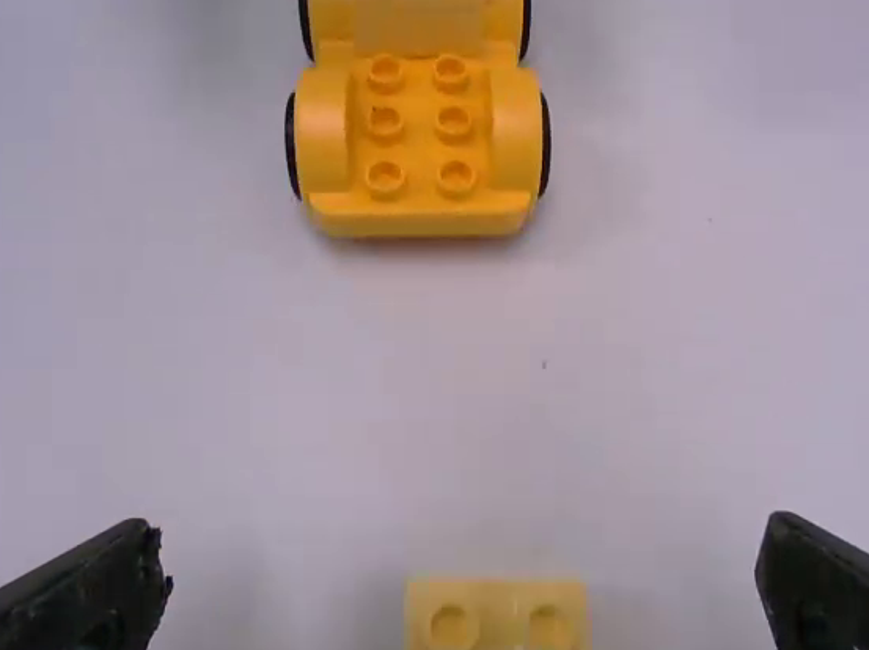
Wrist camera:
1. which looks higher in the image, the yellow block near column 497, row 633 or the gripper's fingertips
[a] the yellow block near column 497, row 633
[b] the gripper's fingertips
[b]
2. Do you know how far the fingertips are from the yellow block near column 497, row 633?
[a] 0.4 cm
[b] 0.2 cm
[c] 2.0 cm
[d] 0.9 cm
[c]
